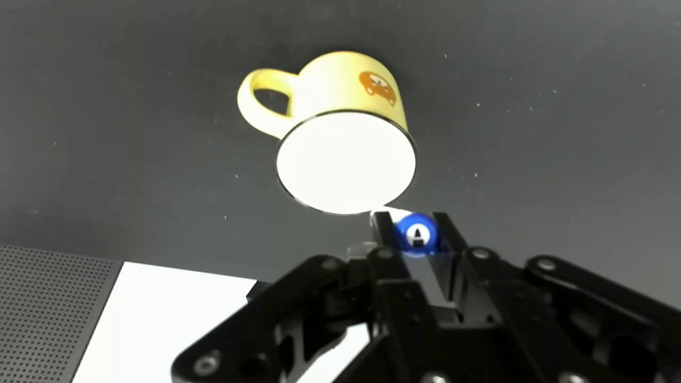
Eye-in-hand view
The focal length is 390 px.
What's the depth of the marker at pixel x=417, y=234 in this frame? Spell it out. Answer: six inches
I'm wondering how far the marker at pixel x=417, y=234 is from point x=24, y=367. Spell it out. Answer: thirty-six inches
Is point x=24, y=367 farther from the camera than point x=621, y=164? Reply YES or NO. Answer: YES
Roughly how far is point x=621, y=164 from point x=441, y=186 in the actual scene? Spell it out. Answer: seven inches
I'd like the distance from the camera to point x=131, y=125. Spell it out. Answer: thirteen inches
